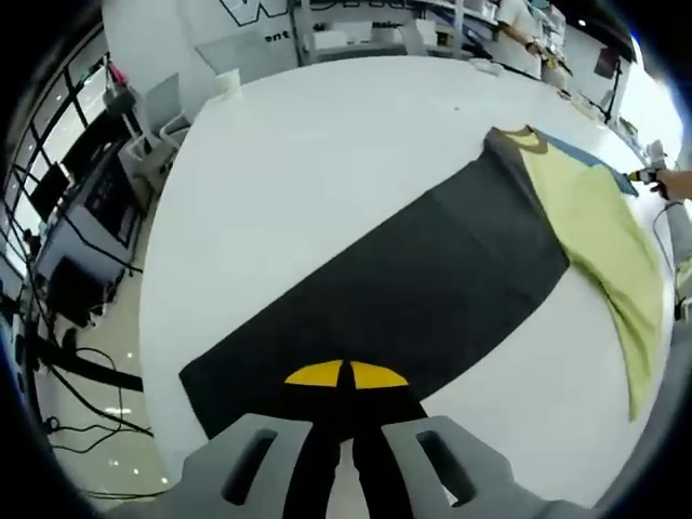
Of the point at 516,261 and the point at 388,115, the lower depth value goes to the point at 516,261.
In camera coordinates, the point at 302,287 has a depth of 15 centimeters.
As far as I can tell, the point at 190,337 is 14 centimeters from the camera.
The distance separating the point at 388,115 and the point at 516,261 is roughly 26 centimeters.
The distance between the camera and the point at 507,182 comes out to 19 centimeters.
As the crow flies, the point at 527,288 to the point at 302,287 is 17 centimeters.
A straight line from the point at 507,182 to the point at 190,337 would be 33 centimeters long.
